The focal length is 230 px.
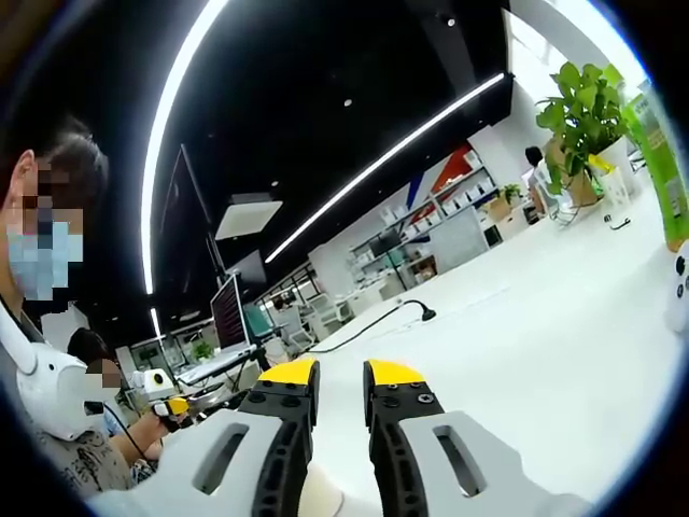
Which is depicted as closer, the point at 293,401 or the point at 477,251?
the point at 293,401

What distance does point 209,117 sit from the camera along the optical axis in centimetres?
168.7

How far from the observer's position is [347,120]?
272.5 centimetres

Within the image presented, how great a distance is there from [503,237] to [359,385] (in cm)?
256.4

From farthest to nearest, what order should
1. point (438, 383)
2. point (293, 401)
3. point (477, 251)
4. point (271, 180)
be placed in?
point (271, 180), point (477, 251), point (438, 383), point (293, 401)

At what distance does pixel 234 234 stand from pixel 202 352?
6.480ft

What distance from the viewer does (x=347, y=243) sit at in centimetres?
551.4

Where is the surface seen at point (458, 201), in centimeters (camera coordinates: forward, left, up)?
(431.7, -247.5, 120.3)

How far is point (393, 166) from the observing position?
14.669 ft

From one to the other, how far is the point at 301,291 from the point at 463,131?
17.088 ft

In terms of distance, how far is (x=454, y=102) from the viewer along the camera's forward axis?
2575 mm

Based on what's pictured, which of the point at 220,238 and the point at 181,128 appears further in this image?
the point at 220,238

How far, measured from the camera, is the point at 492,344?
23.6 cm

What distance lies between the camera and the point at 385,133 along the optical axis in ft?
10.940

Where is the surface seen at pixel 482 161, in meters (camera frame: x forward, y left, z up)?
(3.846, -2.991, 2.071)

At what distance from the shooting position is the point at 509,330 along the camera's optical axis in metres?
0.237

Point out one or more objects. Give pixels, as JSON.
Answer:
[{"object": "person", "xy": [15, 259]}]

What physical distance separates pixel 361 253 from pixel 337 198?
1720mm
